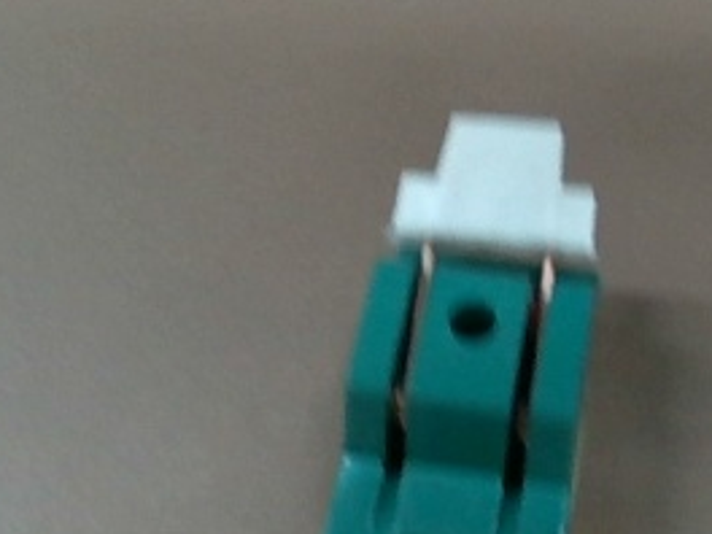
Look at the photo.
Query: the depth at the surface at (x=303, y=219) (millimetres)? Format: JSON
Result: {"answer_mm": 261}
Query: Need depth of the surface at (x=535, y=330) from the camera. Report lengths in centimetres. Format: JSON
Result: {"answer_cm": 18.9}
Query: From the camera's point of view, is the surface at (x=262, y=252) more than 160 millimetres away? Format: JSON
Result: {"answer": true}
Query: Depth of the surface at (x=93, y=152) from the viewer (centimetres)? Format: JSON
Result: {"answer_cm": 28.0}
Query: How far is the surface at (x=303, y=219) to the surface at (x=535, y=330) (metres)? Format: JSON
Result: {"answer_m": 0.088}
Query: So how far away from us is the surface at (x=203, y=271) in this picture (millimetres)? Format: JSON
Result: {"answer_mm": 256}
